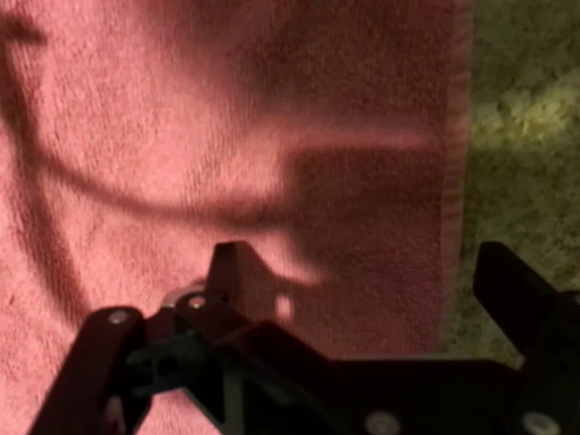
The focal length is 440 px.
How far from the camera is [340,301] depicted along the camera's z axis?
177 mm

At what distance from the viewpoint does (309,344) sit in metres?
0.181

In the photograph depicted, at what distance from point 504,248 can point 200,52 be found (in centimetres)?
12.3

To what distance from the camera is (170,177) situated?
0.161 metres

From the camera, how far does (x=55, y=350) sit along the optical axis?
0.573ft

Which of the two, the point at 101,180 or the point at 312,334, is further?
the point at 312,334

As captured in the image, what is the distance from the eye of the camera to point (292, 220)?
16.8 cm

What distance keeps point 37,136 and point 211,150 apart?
61mm

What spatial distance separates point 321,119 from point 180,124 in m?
0.050

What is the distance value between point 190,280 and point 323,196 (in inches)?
2.38

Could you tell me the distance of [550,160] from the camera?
0.168 metres

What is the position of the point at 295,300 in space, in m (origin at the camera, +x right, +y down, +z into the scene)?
(0.002, 0.033, 0.176)

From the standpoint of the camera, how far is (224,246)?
151mm

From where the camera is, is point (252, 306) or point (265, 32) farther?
point (252, 306)

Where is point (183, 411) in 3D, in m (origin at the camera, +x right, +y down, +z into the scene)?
(-0.045, 0.082, 0.184)

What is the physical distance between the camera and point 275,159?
0.529ft
